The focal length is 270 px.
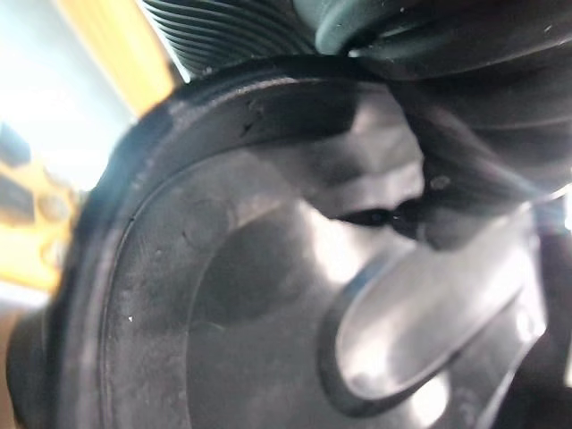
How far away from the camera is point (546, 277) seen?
0.463 ft

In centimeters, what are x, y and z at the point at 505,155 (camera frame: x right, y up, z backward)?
(5.1, 1.6, -6.5)

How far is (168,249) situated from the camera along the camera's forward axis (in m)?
0.059

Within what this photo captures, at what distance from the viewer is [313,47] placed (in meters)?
0.083

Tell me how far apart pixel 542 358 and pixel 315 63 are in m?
0.165

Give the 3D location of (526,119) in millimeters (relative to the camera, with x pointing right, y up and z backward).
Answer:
(47, 21, -54)

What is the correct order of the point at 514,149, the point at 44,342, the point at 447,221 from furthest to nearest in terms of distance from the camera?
the point at 447,221 → the point at 514,149 → the point at 44,342

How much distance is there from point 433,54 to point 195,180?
55mm

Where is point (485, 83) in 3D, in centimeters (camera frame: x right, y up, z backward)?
(3.7, 2.7, -5.2)

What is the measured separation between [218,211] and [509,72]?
6.6 centimetres

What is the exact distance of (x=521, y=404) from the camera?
0.117 metres

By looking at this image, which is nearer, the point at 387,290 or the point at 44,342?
the point at 44,342

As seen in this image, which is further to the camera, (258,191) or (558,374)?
(558,374)

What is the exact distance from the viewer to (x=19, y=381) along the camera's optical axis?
6.6cm

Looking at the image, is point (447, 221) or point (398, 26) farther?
point (447, 221)

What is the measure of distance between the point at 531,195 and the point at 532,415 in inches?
4.13

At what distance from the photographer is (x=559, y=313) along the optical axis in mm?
135

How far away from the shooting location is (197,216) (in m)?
0.063

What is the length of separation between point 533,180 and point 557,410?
0.113m

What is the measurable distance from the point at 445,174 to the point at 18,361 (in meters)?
0.127

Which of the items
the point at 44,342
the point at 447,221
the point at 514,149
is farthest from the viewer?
the point at 447,221

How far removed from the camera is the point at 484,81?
0.171 feet

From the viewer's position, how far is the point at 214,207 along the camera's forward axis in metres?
0.066
